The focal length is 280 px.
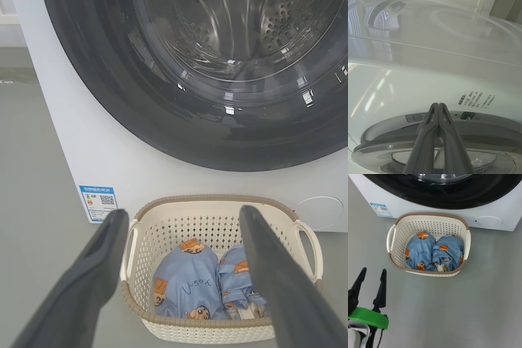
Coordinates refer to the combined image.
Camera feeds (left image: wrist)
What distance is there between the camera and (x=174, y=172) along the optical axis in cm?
51.1

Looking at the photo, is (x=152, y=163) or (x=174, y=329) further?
(x=152, y=163)

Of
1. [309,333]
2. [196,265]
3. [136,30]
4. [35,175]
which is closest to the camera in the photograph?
[309,333]

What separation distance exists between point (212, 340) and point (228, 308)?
57mm

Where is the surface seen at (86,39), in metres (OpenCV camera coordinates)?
(-0.104, -0.160, 0.338)

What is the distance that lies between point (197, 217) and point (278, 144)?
0.718ft

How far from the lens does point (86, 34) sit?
33.6cm

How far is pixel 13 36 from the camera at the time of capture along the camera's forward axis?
117.7cm

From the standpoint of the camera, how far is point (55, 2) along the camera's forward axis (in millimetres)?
310

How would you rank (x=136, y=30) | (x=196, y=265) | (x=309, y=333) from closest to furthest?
(x=309, y=333), (x=136, y=30), (x=196, y=265)

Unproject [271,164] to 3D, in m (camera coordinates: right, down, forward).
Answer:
(0.149, -0.014, 0.430)

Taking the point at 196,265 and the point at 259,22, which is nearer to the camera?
the point at 259,22

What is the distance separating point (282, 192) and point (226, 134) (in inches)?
7.62

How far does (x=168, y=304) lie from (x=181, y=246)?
0.342 feet

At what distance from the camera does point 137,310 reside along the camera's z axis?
375mm

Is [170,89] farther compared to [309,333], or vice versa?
[170,89]

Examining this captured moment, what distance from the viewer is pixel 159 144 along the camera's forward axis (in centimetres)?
42.8

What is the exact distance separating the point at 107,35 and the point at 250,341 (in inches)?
19.02

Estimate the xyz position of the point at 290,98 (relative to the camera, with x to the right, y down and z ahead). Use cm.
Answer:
(16.7, -10.9, 39.8)

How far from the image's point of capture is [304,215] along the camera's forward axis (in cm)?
56.5

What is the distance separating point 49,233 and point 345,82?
62.4 centimetres

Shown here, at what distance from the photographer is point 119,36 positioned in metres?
0.350

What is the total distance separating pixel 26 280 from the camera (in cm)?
56.3
